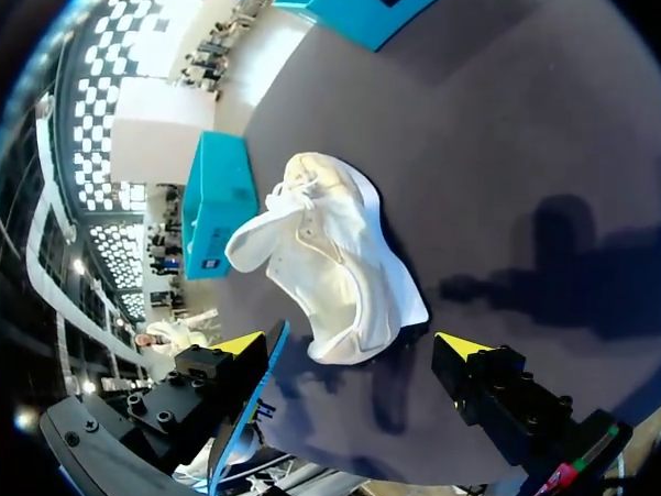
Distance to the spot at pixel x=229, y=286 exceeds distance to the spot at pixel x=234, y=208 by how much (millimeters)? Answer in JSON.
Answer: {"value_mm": 221}
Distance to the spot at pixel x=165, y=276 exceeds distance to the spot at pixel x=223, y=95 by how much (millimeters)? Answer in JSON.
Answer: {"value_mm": 1711}
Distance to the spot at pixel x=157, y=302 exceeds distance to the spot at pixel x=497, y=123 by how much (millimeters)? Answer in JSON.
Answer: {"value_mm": 5362}
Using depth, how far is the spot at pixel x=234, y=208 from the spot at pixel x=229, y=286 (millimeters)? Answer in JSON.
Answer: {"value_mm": 331}
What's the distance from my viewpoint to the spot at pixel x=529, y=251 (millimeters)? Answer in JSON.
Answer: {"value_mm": 150}
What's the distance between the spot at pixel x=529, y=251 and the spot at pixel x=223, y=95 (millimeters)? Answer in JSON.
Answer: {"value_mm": 6049}
